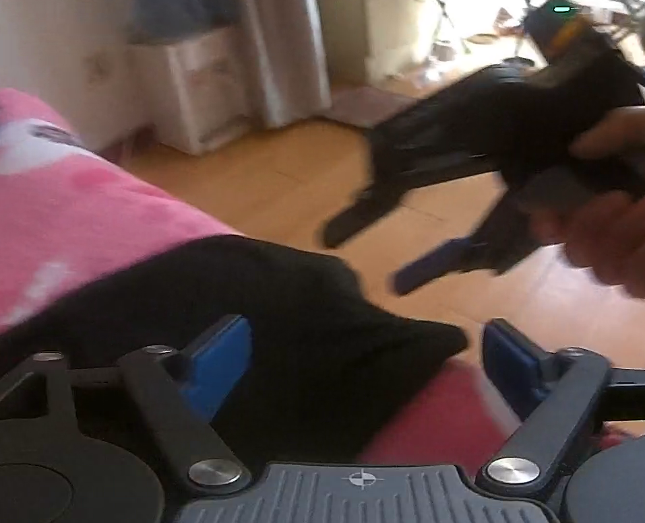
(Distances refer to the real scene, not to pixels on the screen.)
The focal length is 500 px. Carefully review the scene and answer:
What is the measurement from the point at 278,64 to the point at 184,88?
11.19 inches

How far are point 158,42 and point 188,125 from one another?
26.4cm

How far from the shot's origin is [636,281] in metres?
0.196

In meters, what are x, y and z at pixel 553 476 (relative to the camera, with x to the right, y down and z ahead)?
(0.032, 0.031, 0.062)

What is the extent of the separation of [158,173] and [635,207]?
1.388 m

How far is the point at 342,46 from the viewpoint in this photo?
1567 millimetres

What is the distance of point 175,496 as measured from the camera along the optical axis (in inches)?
2.60

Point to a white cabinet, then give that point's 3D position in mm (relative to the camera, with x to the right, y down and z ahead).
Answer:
(191, 89), at (-383, -486, 1367)

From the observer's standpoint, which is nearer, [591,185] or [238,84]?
[591,185]

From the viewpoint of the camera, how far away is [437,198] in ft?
3.587

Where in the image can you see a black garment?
(262, 304)

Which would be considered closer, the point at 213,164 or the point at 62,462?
the point at 62,462

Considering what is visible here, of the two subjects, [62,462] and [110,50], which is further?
[110,50]

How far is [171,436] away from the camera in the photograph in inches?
2.93

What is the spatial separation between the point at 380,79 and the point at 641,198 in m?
1.547

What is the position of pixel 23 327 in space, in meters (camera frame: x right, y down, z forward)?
(-0.137, 0.033, 0.202)

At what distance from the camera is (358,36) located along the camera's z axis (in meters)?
1.524

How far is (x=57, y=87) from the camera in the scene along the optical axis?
4.253 ft

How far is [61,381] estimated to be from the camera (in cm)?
8.6
